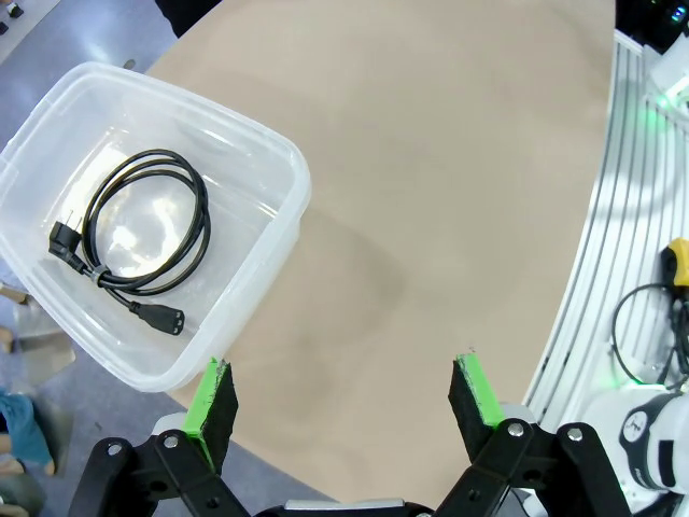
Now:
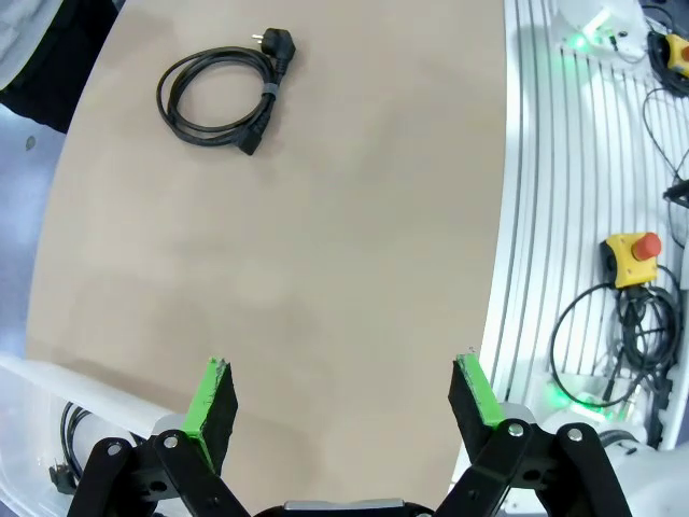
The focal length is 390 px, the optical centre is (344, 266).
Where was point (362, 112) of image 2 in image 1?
[507, 47]
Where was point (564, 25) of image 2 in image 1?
[652, 84]
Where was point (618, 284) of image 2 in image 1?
[676, 282]
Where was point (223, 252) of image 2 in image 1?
[370, 87]
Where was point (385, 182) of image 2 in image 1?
[519, 91]
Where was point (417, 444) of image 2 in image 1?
[510, 309]
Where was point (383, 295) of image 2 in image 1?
[505, 162]
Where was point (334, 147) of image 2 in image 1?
[482, 57]
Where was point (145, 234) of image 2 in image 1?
[299, 57]
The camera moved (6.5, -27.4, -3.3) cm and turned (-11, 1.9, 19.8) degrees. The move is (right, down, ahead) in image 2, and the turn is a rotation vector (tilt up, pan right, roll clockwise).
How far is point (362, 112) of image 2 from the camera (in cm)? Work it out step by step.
Match in image 1: (507, 47)
Lens distortion: too large to triangulate
Depth: about 42.8 cm
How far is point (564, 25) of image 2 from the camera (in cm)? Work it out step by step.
Match in image 1: (652, 84)
Lens distortion: too large to triangulate
Depth: about 56.9 cm
